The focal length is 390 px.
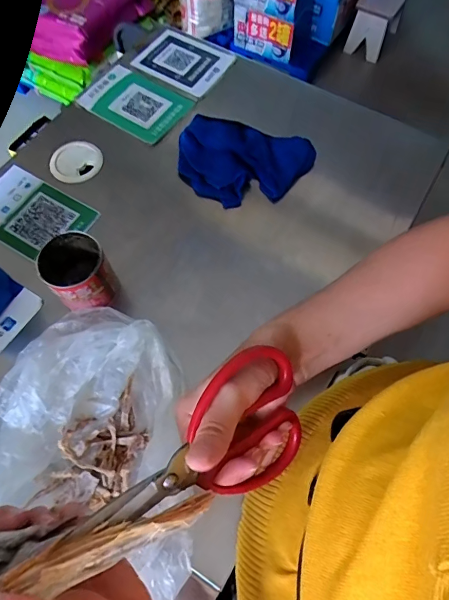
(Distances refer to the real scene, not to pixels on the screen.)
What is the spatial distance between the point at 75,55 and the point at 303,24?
1.195 meters

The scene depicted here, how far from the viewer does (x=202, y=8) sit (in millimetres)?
1802

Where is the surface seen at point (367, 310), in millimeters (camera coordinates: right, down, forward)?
(110, 8, 302)

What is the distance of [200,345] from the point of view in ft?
1.495

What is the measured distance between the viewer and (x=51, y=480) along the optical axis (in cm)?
36.3

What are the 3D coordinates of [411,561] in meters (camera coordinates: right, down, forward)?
(0.081, 0.114, 0.171)

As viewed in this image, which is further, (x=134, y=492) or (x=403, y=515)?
(x=134, y=492)

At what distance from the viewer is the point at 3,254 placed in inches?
18.80

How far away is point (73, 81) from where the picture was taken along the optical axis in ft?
4.992

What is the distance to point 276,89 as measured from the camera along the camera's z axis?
0.678 meters

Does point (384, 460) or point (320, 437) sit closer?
point (384, 460)

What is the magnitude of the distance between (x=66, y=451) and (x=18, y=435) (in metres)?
0.045

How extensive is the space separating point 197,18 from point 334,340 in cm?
204.6

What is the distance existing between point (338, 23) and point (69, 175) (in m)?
2.275

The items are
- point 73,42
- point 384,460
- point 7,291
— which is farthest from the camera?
point 73,42

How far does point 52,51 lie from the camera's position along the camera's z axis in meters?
1.485

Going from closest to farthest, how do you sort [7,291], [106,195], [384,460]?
[384,460] → [7,291] → [106,195]

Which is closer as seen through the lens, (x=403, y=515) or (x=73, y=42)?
(x=403, y=515)

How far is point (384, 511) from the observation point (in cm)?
18.6

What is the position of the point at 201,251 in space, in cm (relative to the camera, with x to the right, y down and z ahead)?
(-2.8, -5.9, 47.5)

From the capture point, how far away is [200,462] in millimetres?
214

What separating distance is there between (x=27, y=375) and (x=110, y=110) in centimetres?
39.9

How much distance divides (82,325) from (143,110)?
1.135 ft
